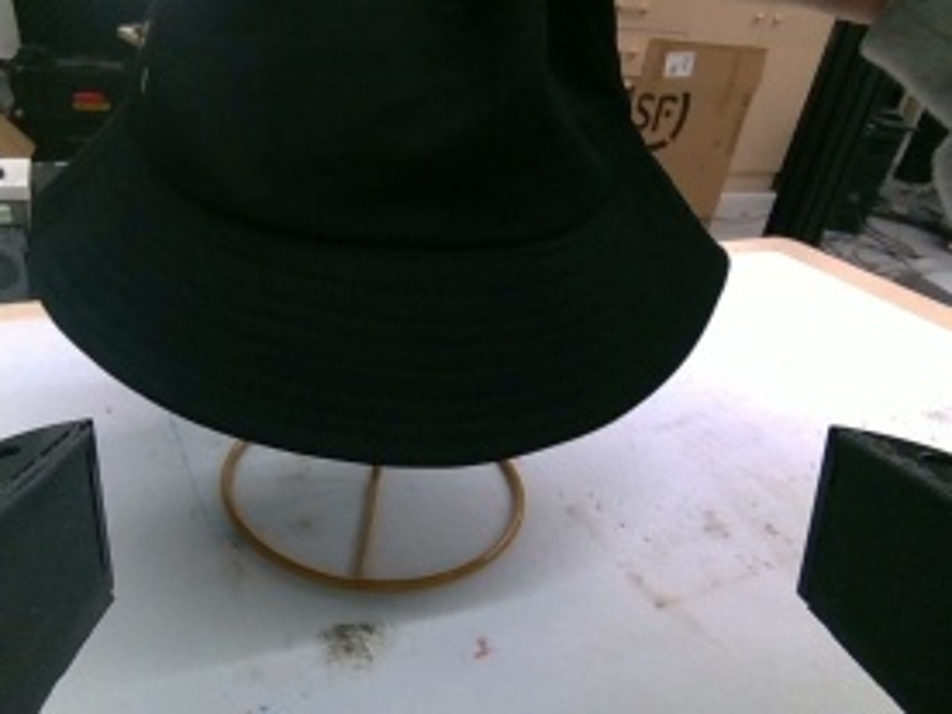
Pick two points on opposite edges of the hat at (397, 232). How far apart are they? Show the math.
Actual size ≈ 26.6 cm
Edges: (32, 232), (705, 232)
Apparent size = 705 - 32 = 673 px
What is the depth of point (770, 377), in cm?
54.3
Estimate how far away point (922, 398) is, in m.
0.539
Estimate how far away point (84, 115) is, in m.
2.657
